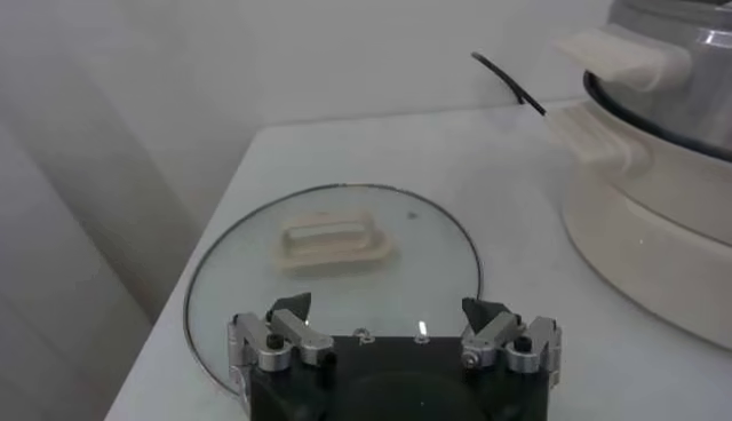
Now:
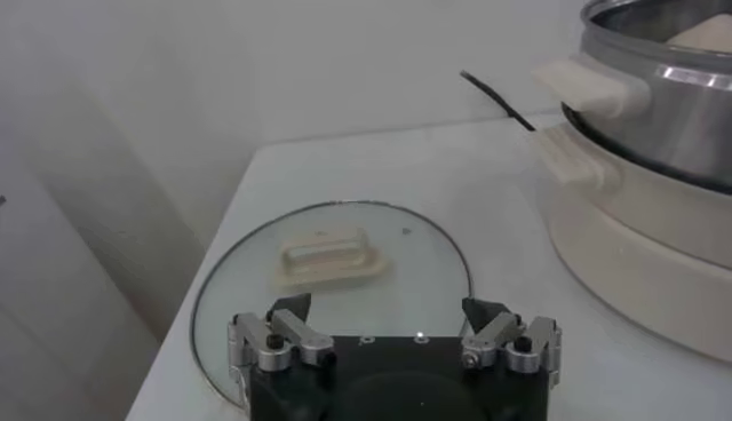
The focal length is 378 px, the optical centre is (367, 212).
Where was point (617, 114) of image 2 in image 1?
[651, 87]
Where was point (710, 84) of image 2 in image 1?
out of view
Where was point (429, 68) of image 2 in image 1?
[439, 49]
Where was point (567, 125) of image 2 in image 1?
[590, 103]
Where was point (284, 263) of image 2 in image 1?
[284, 244]
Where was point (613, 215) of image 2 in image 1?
[637, 199]
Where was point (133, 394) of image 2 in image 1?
[126, 378]
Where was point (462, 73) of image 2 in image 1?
[474, 54]
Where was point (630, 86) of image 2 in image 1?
[669, 54]
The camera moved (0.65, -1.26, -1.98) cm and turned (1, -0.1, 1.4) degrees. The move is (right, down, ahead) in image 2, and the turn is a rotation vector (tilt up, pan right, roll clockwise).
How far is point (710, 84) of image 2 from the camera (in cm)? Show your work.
Match in image 1: out of view, so can't triangulate
Estimated depth ≈ 22.0 cm
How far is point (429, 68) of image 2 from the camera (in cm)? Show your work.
Match in image 1: (439, 49)
Lens distortion: small
Corrected for the turn = (439, 49) rotated by (-1, 0.1, -1.4) degrees = (435, 55)
Shift in y = 55 - 68 = -13 px
Pixels from centre = 55 - 212 = -157 px
Depth = (focal length × move down - pixels from centre × move ahead) / shift = (378 × (-1.26) - (-157) × (-1.98)) / (-13) = (-476.28 - 310.86) / (-13) = -787.14 / (-13) = 60.5 cm
